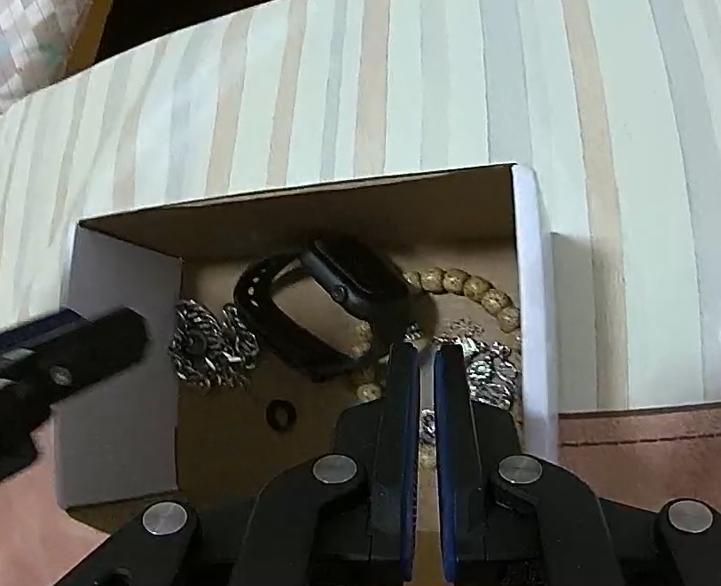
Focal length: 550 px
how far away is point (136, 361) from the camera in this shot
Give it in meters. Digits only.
0.163
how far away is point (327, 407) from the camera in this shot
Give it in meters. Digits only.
0.223
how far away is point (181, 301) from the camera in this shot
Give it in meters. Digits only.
0.254
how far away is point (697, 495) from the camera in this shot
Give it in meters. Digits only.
0.161
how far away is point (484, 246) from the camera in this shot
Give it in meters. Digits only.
0.202
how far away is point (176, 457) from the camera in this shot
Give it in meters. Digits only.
0.248
